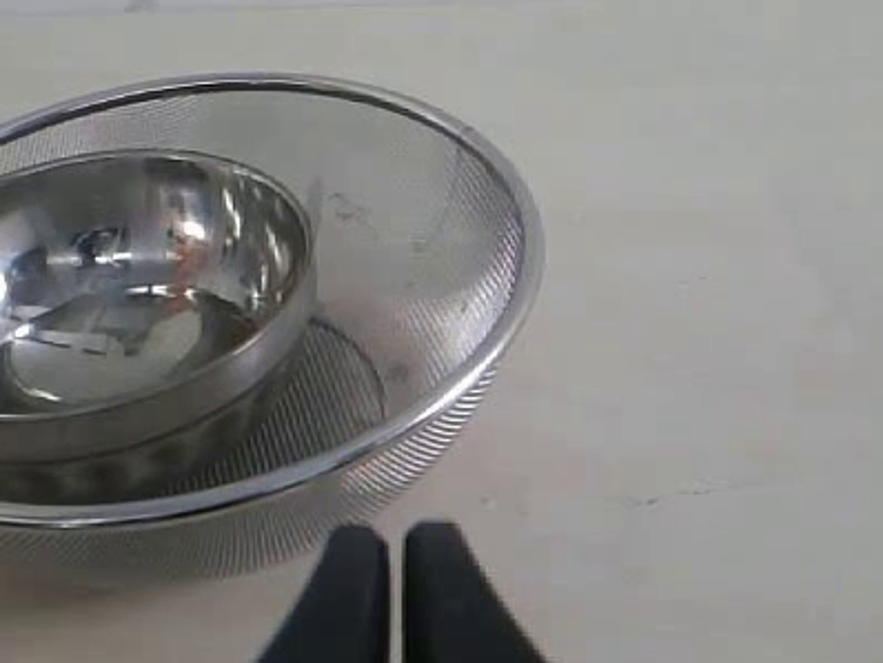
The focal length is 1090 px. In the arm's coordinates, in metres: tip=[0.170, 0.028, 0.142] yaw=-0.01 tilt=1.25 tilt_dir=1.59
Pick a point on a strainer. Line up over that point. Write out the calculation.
Strainer: pixel (431, 264)
Spot straight below the gripper: below the picture
Gap right in the picture ≈ 0.002 m
Gap up in the picture ≈ 0.206 m
Picture right, in the arm's axes = (cos(yaw), sin(yaw)) = (cos(-0.01), sin(-0.01)) = (1.000, -0.010)
Picture up, in the arm's axes = (-sin(yaw), cos(yaw)) = (0.010, 1.000)
Move = gap right × picture right + gap up × picture up = 0.002 × (1.000, -0.010) + 0.206 × (0.010, 1.000) = (0.004, 0.206) m
Target = tip + move = (0.170, 0.028) + (0.004, 0.206) = (0.174, 0.234) m
Distance to move = √(0.004² + 0.206²) = 0.206 m
Lined up already (within 0.02 m)? 0.206 ≥ 0.02, so no
